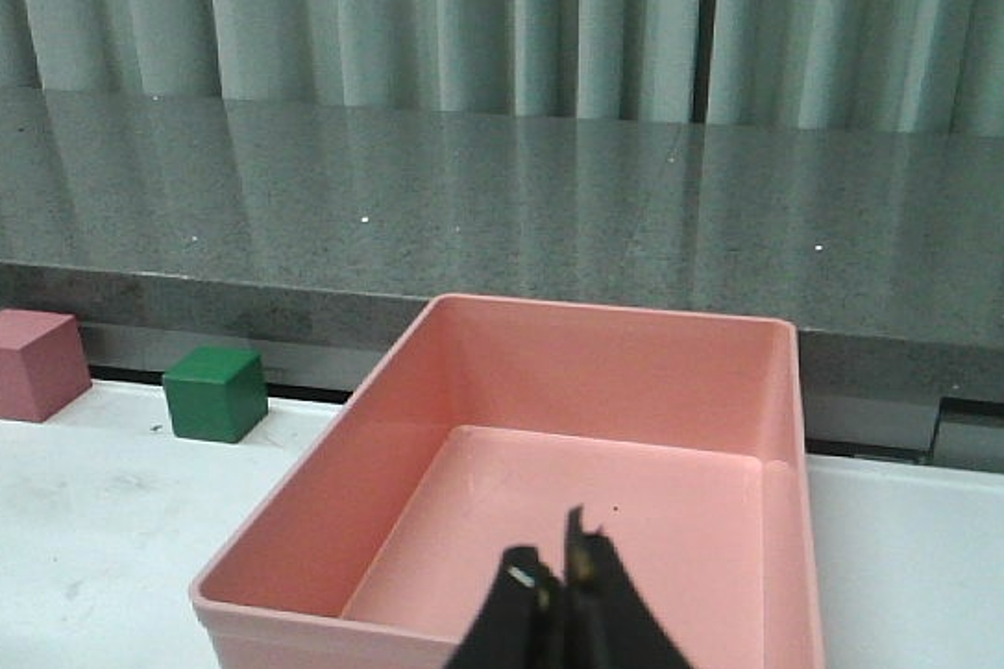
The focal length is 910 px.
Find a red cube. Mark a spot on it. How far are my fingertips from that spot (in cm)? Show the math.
Where the fingertips would meet: pixel (566, 612), depth ≈ 11.7 cm
Red cube: pixel (21, 361), depth ≈ 64.3 cm
Forward = object depth - fingertip depth = 64.3 - 11.7 = 52.6 cm
Right of the fingertips ≈ -36.8 cm
Down from the fingertips ≈ -3.3 cm
Distance = √(forward² + right² + down²) = √(52.6² + (-36.8)² + (-3.3)²) = 64.3 cm
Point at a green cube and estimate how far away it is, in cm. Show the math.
Pixel: (213, 389)
Opposite edges: (215, 348), (215, 440)
Apparent span = 440 - 348 = 92 px
Real span ≈ 6.7 cm
Distance from the camera = focal length × real span / apparent span = 910 × 6.7 / 92 = 66.3 cm
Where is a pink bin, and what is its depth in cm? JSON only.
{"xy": [509, 413], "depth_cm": 63.8}
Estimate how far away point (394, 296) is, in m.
0.636
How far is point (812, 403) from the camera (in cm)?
62.4
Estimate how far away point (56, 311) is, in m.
0.707
